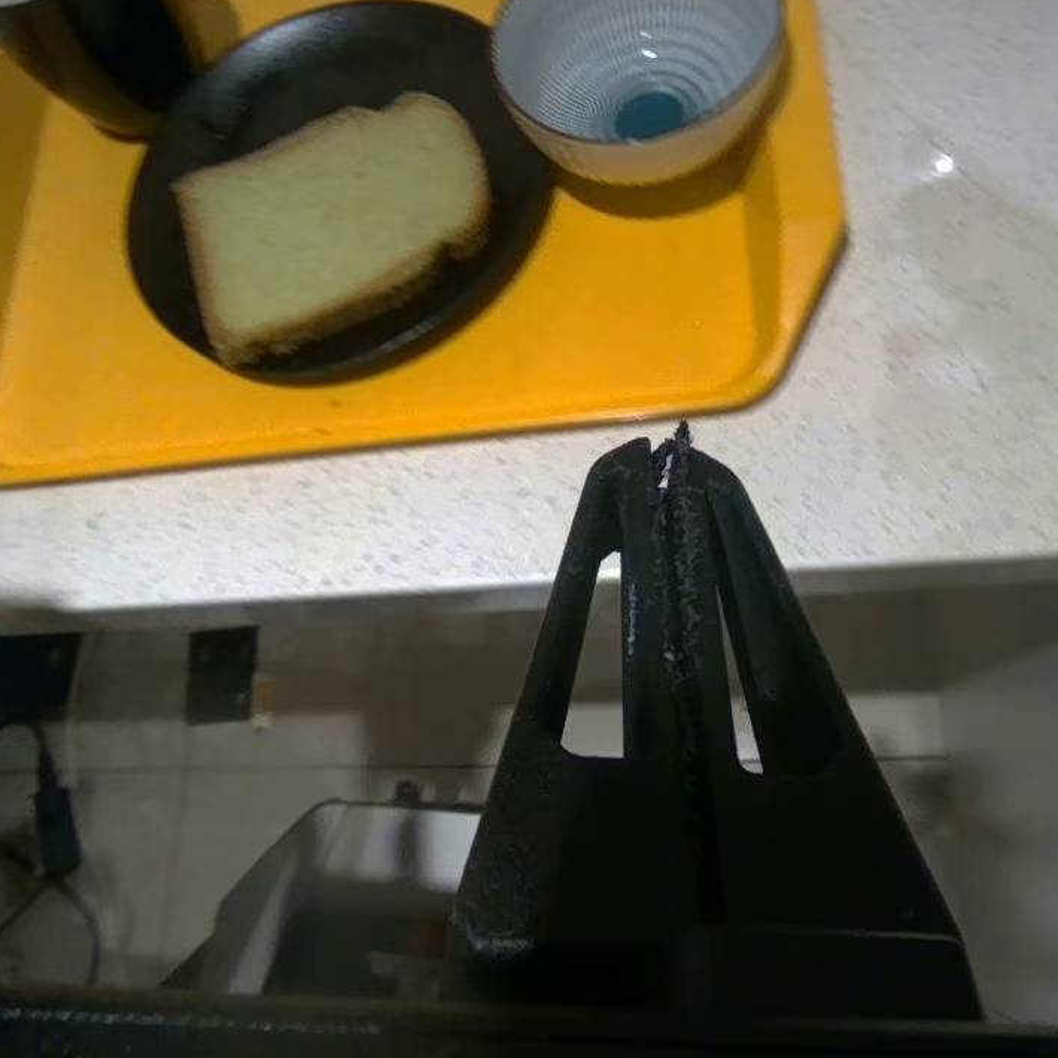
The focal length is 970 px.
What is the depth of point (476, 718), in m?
1.260
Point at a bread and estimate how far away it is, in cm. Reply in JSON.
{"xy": [327, 221], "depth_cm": 41.6}
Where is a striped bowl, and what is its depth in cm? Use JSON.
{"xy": [638, 64], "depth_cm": 42.5}
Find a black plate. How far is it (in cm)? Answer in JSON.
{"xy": [353, 54], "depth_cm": 45.2}
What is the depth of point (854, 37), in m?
0.445
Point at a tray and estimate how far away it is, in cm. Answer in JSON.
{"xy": [644, 322], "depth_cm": 40.9}
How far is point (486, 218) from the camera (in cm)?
41.2
